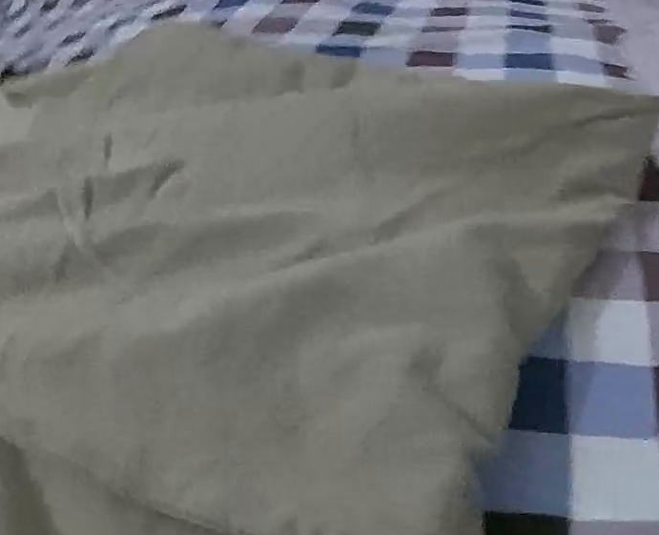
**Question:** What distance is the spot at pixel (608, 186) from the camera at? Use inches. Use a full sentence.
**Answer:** The z-distance from the camera to the spot at pixel (608, 186) is 7.1 in.

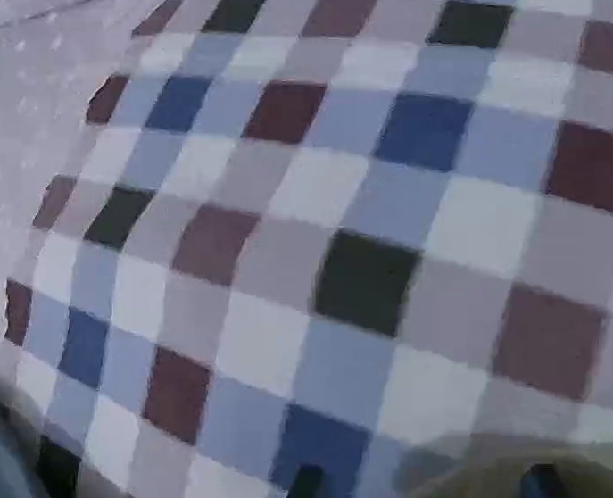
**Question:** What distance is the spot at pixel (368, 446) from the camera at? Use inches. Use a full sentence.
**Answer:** The z-distance from the camera to the spot at pixel (368, 446) is 4.9 in.

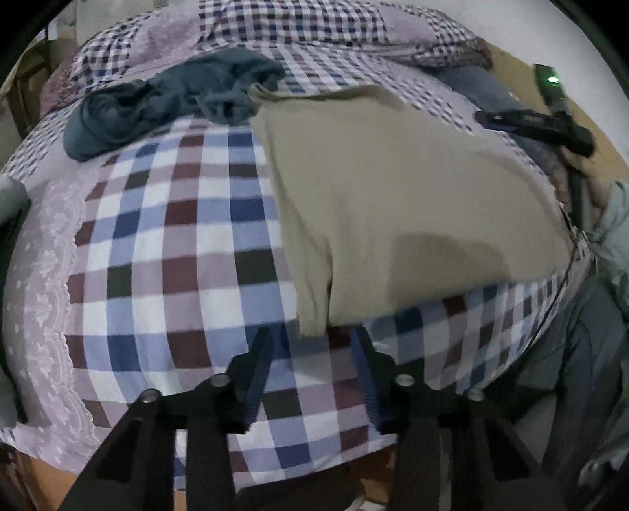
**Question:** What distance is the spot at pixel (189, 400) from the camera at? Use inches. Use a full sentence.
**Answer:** The z-distance from the camera to the spot at pixel (189, 400) is 2.7 in.

